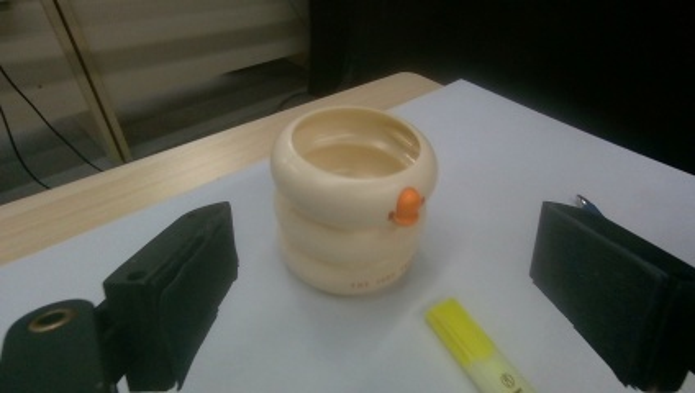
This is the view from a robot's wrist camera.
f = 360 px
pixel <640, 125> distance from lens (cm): 50.4
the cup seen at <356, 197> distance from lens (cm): 18.5
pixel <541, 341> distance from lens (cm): 23.1
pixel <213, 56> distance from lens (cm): 141.9
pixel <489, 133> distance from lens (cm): 42.4
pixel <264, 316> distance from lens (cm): 23.0
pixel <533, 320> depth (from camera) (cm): 24.3
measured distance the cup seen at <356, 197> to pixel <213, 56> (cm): 146.0
